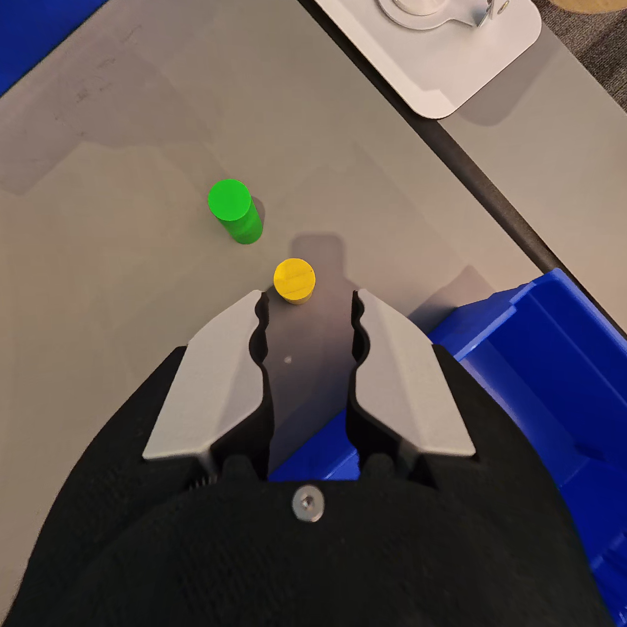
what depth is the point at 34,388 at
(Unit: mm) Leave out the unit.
246

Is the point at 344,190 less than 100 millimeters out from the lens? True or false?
False.

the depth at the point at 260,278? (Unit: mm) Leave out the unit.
258

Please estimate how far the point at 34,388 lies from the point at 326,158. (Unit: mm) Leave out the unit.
337

